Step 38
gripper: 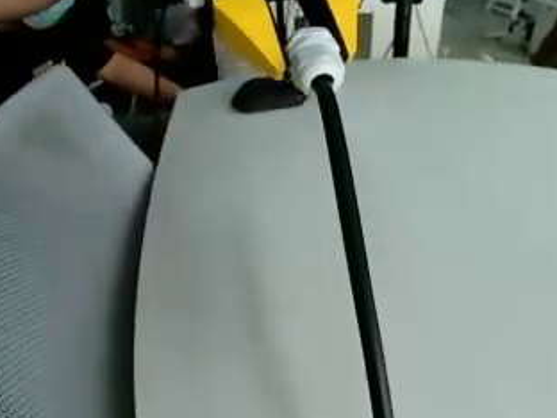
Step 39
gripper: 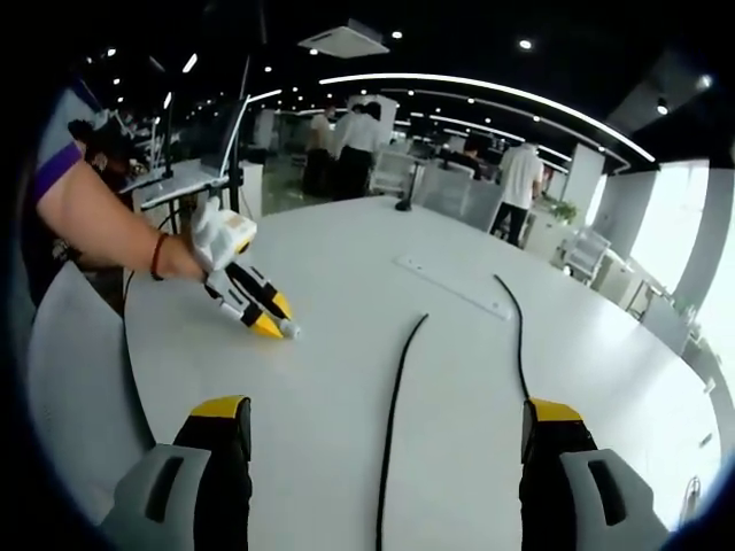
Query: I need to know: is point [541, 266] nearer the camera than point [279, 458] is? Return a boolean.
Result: false
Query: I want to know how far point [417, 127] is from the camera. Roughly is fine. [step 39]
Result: I'd say 4.95 m.
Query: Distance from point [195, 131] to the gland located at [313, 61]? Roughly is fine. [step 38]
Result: About 0.35 m, straight-line.
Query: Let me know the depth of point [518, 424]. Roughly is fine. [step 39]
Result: Somewhere near 0.26 m.
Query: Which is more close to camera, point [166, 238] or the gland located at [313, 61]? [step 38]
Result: Going with the gland located at [313, 61].
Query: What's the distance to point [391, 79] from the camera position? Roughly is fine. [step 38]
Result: 0.53 m, roughly.
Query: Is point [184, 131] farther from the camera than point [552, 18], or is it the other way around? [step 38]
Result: Point [552, 18].
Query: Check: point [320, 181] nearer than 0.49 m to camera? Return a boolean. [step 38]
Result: true
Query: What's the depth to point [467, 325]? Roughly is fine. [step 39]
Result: Roughly 0.43 m.
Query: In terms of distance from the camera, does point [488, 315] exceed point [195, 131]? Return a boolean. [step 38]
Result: false
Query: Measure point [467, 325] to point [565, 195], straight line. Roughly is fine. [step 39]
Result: I'd say 6.37 m.
